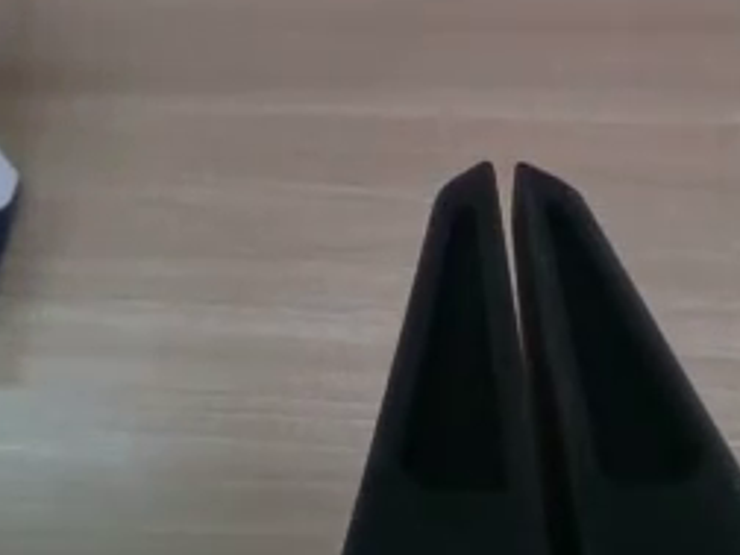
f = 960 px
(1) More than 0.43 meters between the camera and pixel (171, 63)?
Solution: yes
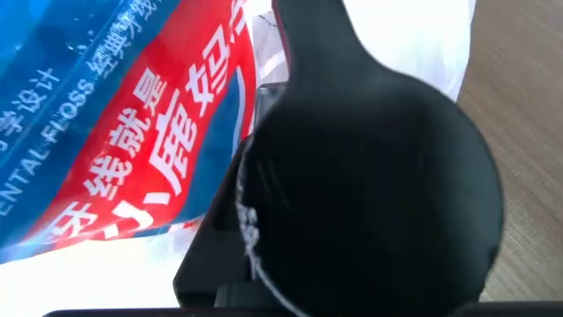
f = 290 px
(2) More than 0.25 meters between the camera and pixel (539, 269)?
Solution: no
